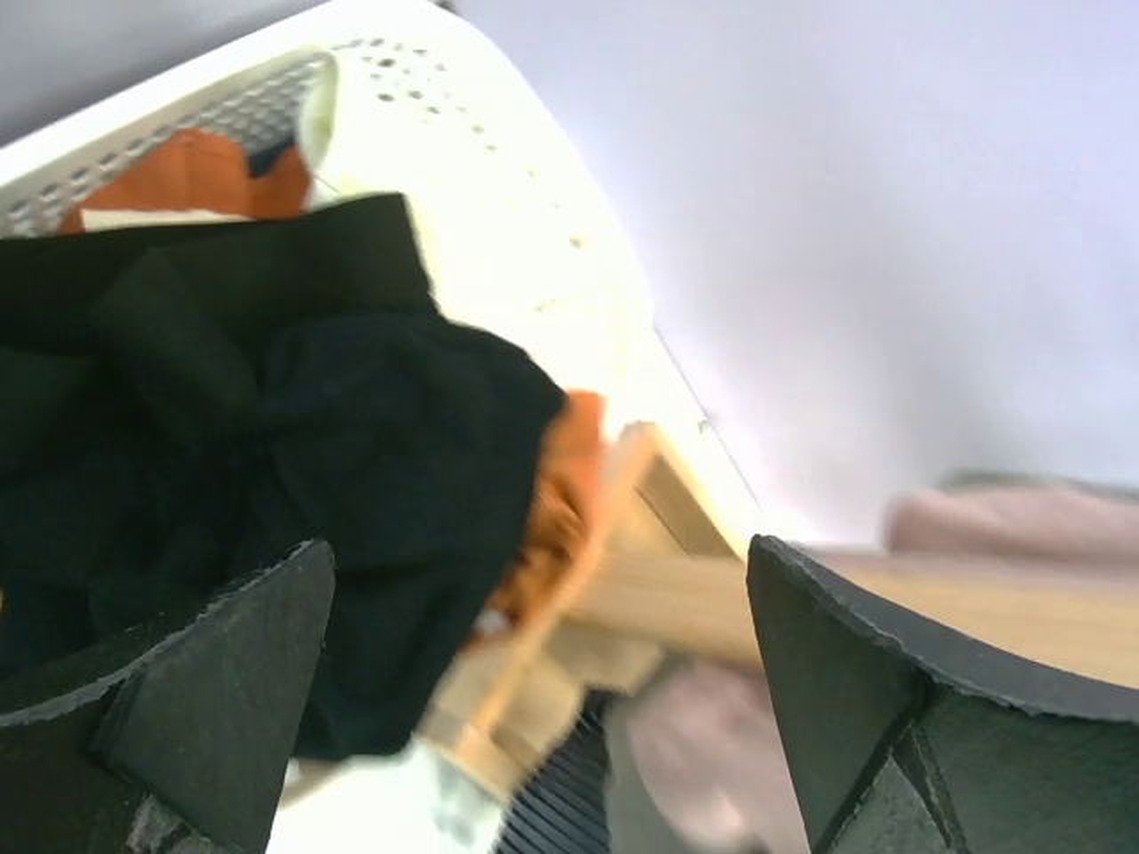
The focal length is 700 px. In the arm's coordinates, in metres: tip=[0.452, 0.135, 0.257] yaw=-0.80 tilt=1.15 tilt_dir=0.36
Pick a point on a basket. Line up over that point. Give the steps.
Basket: at (500, 161)
Spot straight below the gripper: (365, 543)
Gap right in the image: about 0.111 m
Gap up in the image: about 0.205 m
Image right, in the arm's axes = (cos(yaw), sin(yaw)) = (cos(-0.80), sin(-0.80)) = (0.697, -0.717)
Image up, in the arm's axes = (-sin(yaw), cos(yaw)) = (0.717, 0.697)
Move = gap right * image right + gap up * image up = 0.111 * (0.697, -0.717) + 0.205 * (0.717, 0.697) = (0.224, 0.063) m
New position = tip + move = (0.452, 0.135) + (0.224, 0.063) = (0.676, 0.198) m
Length of the move = sqrt(0.224^2 + 0.063^2) = 0.233 m
Lined up before moving (within 0.02 m)? 0.233 >= 0.02, so no
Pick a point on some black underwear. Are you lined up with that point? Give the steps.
Black underwear: at (269, 483)
Spot straight below the gripper: (365, 543)
Gap right in the image: about -0.026 m
Gap up in the image: about 0.017 m
Image right, in the arm's axes = (cos(yaw), sin(yaw)) = (cos(-0.80), sin(-0.80)) = (0.697, -0.717)
Image up, in the arm's axes = (-sin(yaw), cos(yaw)) = (0.717, 0.697)
Move = gap right * image right + gap up * image up = -0.026 * (0.697, -0.717) + 0.017 * (0.717, 0.697) = (-0.006, 0.030) m
New position = tip + move = (0.452, 0.135) + (-0.006, 0.030) = (0.446, 0.165) m
Length of the move = sqrt((-0.006)^2 + 0.030^2) = 0.031 m
Lined up (within 0.02 m)? 0.031 >= 0.02, so no
